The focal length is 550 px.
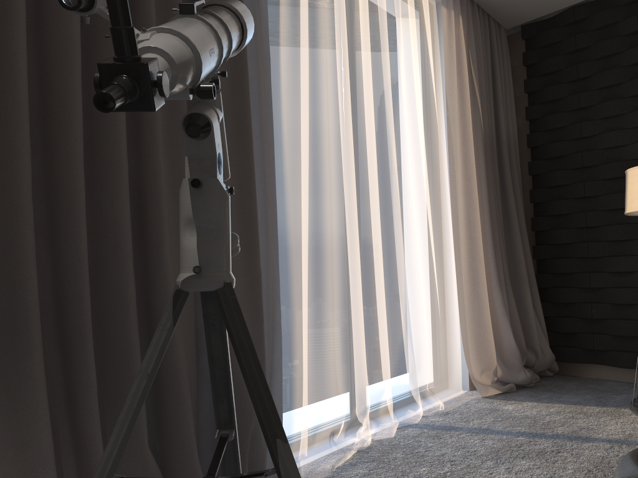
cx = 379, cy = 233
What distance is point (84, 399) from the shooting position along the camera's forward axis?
1302 mm

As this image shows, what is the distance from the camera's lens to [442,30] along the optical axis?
11.7 feet

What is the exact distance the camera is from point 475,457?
2.19 metres

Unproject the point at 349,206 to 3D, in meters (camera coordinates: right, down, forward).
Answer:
(-0.13, -0.11, 2.36)

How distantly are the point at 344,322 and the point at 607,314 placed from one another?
1986 mm

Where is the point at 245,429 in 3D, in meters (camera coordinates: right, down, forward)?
(-0.38, 0.55, 1.54)

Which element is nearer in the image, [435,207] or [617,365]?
[435,207]

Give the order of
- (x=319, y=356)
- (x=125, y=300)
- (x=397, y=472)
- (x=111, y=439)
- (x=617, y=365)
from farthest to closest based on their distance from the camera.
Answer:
(x=617, y=365), (x=319, y=356), (x=397, y=472), (x=125, y=300), (x=111, y=439)

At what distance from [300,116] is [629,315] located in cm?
246

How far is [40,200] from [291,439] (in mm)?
1202

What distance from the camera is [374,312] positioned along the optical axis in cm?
248

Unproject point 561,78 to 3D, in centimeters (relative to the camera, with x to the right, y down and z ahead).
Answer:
(125, -107, 377)

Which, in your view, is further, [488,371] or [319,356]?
[488,371]

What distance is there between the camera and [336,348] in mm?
2327

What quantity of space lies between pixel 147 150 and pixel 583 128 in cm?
294

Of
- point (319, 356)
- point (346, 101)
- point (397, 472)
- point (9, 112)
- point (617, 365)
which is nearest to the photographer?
point (9, 112)

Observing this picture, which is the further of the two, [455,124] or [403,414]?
[455,124]

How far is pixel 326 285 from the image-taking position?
224 cm

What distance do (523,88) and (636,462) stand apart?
324cm

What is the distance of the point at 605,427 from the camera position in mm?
2534

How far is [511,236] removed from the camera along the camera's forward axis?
3660 mm

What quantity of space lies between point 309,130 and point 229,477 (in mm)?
1591

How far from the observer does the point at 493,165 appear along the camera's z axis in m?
3.58
